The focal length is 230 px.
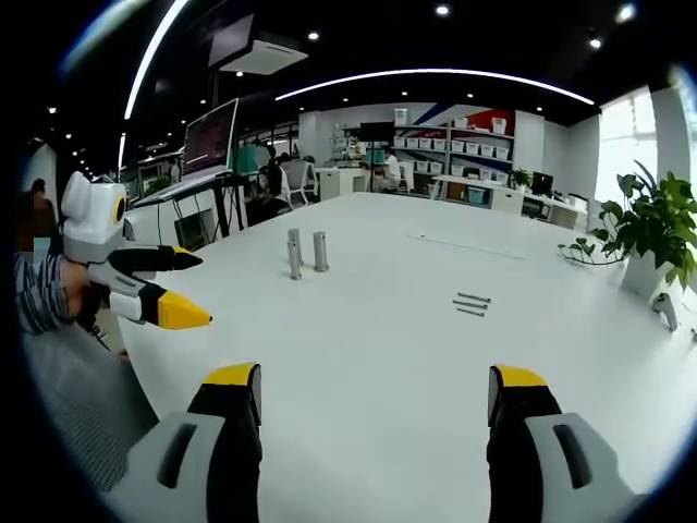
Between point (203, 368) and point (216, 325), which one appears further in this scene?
point (216, 325)

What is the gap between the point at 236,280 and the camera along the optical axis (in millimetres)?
351

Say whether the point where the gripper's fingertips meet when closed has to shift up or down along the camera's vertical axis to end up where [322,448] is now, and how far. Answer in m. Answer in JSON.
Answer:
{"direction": "down", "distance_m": 0.073}

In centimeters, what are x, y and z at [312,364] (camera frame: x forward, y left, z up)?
(20.9, 4.9, -9.6)

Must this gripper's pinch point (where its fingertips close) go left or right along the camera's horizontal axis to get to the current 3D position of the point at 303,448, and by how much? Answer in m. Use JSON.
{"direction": "left", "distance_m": 0.048}

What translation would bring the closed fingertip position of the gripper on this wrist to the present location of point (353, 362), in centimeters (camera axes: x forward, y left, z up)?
(8.7, 1.3, -3.2)

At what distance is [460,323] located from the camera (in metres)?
0.263

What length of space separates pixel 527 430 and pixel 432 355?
15.8cm

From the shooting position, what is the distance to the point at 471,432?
0.136m

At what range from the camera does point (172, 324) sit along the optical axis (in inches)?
5.10

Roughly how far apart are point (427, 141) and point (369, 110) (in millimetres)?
1738

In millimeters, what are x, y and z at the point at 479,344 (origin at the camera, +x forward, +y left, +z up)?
(226, -132, -88)

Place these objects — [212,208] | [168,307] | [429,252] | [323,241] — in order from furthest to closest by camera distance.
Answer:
[212,208], [429,252], [323,241], [168,307]

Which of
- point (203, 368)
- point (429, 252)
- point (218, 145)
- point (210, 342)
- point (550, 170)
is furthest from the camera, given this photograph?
point (550, 170)

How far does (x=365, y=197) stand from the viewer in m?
1.046

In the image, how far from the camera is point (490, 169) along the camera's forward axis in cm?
409.8

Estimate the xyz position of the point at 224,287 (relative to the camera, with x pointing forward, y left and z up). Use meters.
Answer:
(0.331, 0.226, -0.033)

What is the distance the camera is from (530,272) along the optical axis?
1.254 feet

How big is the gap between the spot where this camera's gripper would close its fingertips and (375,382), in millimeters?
79

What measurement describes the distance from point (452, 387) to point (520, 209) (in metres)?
2.853

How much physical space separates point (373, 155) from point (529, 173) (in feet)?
8.332

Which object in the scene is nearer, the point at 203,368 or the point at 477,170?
the point at 203,368

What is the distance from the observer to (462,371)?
0.197 m

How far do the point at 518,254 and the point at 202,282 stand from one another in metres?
0.680

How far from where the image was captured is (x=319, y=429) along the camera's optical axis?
145mm

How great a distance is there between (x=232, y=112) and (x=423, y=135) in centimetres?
527.1

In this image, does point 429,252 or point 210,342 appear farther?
point 429,252
